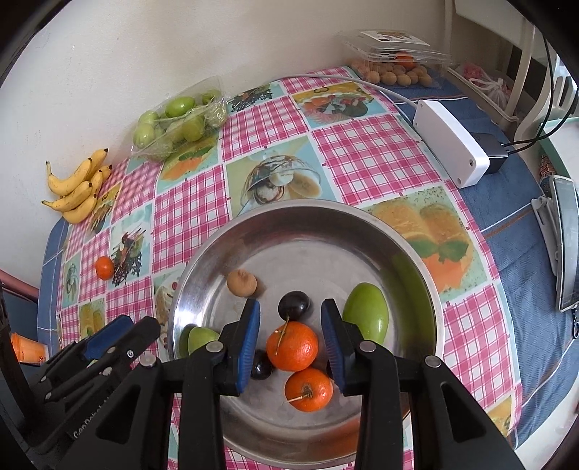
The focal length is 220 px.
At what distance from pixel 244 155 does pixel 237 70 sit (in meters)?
0.221

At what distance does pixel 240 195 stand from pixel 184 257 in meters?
0.099

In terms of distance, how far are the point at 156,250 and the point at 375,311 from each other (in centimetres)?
26.8

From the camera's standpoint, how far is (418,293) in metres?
0.151

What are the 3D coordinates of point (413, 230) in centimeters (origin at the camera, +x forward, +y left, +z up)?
(19.1, -12.1, 1.8)

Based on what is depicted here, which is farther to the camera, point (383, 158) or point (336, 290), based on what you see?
point (383, 158)

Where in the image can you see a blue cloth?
[525, 275]

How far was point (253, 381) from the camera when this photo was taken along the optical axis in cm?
17.8

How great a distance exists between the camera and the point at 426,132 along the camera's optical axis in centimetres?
21.1

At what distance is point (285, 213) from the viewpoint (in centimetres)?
19.8

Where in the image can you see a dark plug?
[494, 153]

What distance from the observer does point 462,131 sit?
0.535ft

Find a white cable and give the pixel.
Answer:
(362, 81)

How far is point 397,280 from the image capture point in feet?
0.558

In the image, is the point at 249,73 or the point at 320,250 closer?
the point at 320,250

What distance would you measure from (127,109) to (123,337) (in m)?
0.462

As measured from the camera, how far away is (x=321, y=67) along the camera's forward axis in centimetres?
32.5

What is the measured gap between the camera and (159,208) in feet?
0.936

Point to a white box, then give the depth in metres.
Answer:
(451,139), 0.173 metres

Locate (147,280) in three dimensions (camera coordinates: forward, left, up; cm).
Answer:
(24.6, 18.3, -4.1)
